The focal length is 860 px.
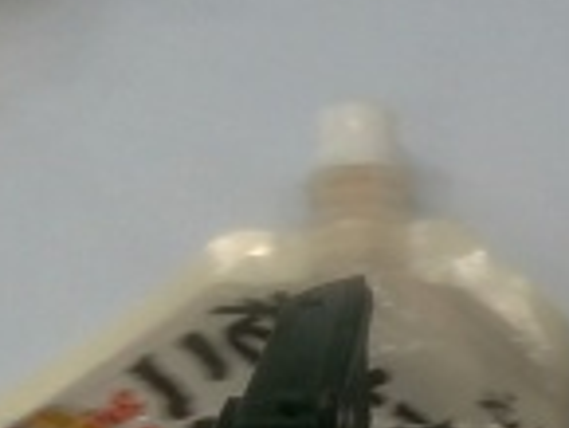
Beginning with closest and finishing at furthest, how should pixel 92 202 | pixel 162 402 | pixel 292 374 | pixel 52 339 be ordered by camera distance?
pixel 292 374 < pixel 162 402 < pixel 52 339 < pixel 92 202

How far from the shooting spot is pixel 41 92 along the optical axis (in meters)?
0.238

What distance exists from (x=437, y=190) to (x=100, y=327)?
80 mm

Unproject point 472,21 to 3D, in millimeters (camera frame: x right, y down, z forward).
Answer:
(51, -52, 232)

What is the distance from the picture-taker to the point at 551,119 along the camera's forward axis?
204 millimetres

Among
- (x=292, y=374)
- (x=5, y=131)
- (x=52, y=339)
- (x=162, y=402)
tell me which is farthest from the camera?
(x=5, y=131)

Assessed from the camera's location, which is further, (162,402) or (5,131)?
(5,131)

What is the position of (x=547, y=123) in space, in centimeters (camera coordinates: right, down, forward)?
(6.4, -2.2, 20.3)

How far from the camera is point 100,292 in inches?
7.52

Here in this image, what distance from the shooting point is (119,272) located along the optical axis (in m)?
0.194

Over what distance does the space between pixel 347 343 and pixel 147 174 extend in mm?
133

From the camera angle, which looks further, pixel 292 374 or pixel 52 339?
pixel 52 339

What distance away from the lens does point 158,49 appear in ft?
0.797

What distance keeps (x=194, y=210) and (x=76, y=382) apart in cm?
5.4

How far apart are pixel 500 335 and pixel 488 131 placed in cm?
6.9

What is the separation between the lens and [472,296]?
15.8 centimetres

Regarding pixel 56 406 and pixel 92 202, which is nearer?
pixel 56 406

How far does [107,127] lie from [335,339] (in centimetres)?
14.9

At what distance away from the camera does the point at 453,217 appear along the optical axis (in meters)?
0.189

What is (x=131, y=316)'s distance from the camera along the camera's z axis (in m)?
0.182

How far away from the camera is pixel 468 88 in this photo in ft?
0.706

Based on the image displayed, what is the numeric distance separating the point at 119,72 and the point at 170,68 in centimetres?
1.4

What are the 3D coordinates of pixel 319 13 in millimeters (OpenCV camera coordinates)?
(11, -55, 243)
